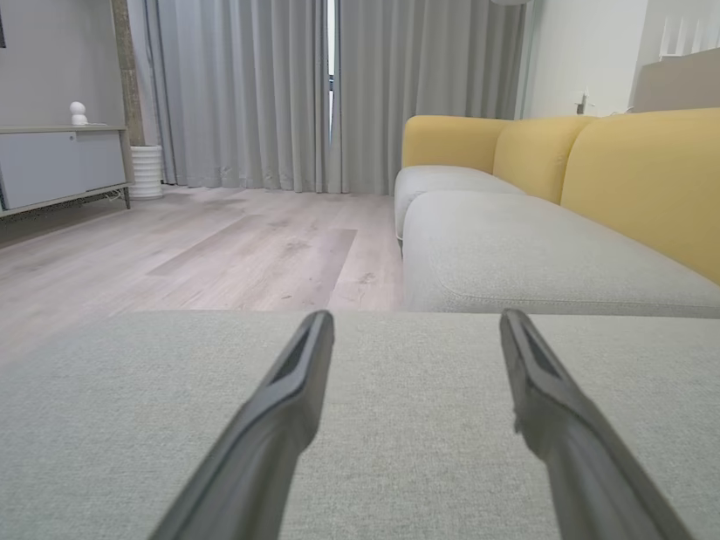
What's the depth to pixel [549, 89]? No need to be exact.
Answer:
2.6 m
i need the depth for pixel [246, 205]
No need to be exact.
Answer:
3.1 m
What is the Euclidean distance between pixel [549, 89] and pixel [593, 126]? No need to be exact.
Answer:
1.4 m
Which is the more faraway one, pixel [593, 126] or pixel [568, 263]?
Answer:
pixel [593, 126]
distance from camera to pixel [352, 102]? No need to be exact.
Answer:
3.6 m
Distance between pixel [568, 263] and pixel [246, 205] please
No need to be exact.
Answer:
2.7 m
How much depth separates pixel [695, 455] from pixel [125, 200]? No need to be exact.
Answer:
2.7 m
